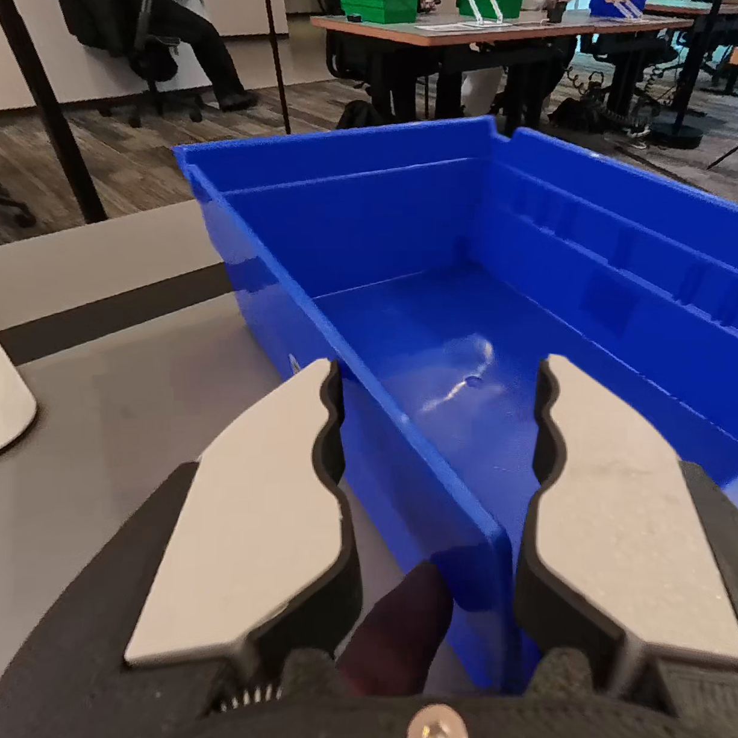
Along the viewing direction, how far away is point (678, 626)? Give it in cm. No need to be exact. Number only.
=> 6
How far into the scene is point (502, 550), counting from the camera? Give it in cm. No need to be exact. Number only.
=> 9
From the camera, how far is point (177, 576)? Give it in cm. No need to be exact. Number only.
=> 7
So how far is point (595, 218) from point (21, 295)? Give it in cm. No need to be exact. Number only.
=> 39
